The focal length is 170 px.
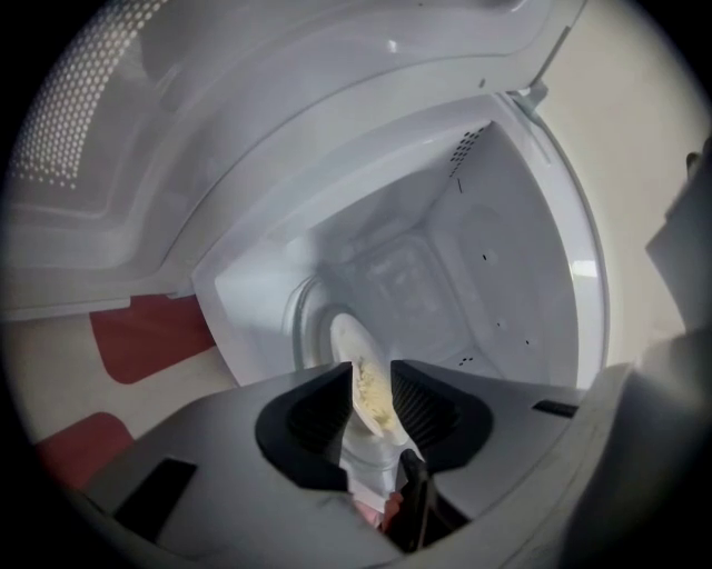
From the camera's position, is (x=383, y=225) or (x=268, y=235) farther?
(x=383, y=225)

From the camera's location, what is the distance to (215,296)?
78 mm

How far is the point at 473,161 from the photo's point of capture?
0.289 feet

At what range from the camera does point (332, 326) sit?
170 millimetres

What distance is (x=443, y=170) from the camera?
102mm

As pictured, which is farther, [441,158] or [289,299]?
[289,299]

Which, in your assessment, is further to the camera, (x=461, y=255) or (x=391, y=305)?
(x=391, y=305)

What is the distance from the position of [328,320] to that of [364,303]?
0.164 meters

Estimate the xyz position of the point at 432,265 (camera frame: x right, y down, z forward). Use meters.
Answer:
(0.128, -0.030, 0.301)

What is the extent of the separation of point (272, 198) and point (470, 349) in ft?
1.261

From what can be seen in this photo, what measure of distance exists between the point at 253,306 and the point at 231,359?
36mm

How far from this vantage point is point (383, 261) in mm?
316

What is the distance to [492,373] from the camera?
0.217 meters

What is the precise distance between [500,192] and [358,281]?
0.268 meters

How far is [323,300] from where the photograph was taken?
0.183 m

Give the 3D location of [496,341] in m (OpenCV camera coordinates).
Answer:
(0.207, 0.095, 0.213)

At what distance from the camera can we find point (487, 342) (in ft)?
0.792
